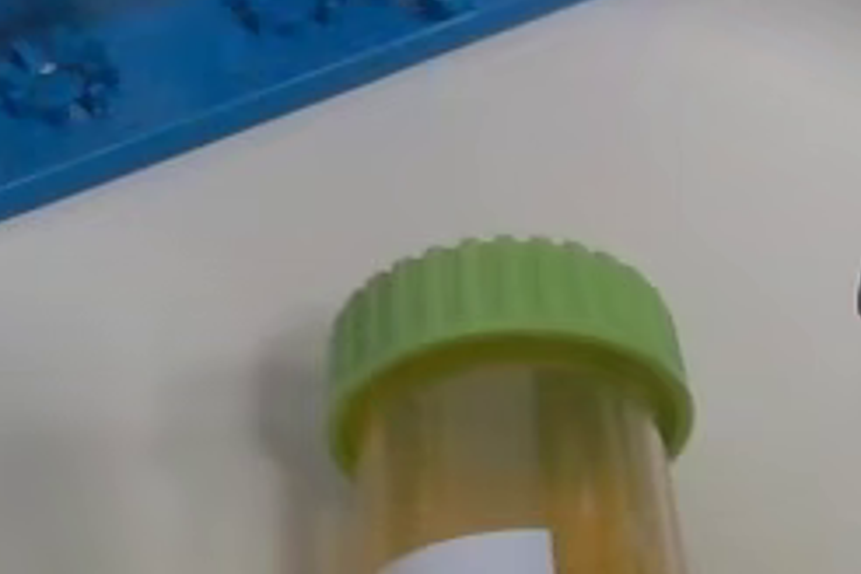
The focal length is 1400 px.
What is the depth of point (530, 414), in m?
0.124
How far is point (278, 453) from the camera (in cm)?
15.3
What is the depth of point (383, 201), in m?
0.180
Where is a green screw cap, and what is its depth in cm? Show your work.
Location: (481, 295)
Edges: (329, 359), (675, 341)
Apparent size = sqrt((675 - 329)**2 + (359 - 341)**2) = 346 px
Real size ~ 3.3 cm
Depth = focal length * real size / apparent size = 1400 * 3.3 / 346 = 13.4 cm
